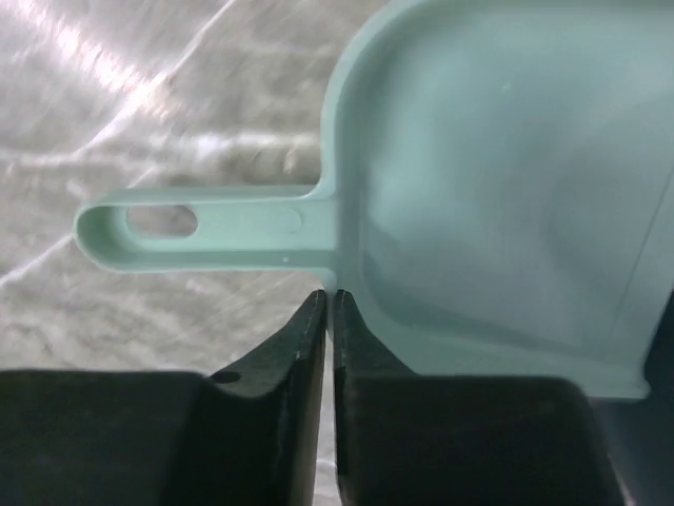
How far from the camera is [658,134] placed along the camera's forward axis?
140mm

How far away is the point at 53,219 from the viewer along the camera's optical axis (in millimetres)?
166

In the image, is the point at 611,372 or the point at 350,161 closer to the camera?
the point at 350,161

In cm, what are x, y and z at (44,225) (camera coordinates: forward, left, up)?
(16.7, 12.3, 1.1)

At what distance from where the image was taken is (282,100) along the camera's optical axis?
0.142m

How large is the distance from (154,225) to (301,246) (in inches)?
2.53

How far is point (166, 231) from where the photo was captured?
0.167m

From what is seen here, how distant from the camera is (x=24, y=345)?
0.199 m

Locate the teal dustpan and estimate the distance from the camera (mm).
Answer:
(495, 179), 150 mm

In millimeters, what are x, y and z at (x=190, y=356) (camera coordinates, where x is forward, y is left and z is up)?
(200, 75, -51)

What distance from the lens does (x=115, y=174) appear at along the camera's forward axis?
0.511 ft

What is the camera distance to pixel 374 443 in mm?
30

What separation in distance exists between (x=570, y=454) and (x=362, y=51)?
5.10 inches

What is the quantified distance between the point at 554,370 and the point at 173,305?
0.171 m

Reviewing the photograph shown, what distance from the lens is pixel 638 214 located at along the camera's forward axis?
153mm

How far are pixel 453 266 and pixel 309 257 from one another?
5.9 cm

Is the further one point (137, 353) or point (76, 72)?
point (137, 353)

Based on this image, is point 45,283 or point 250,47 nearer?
point 250,47
